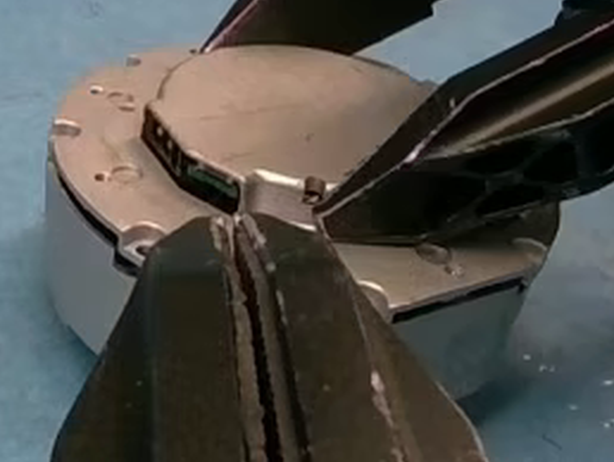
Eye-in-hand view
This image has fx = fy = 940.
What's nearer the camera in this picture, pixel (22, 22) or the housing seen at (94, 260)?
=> The housing seen at (94, 260).
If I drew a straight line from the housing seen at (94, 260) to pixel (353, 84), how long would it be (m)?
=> 0.060 metres.
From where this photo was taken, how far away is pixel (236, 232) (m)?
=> 0.092 metres.
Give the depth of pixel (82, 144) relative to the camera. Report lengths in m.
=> 0.164 metres.
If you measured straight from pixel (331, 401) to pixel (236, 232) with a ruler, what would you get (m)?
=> 0.026 metres.
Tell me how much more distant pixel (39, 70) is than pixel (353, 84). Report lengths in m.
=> 0.083 metres.
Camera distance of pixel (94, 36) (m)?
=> 0.285 metres.
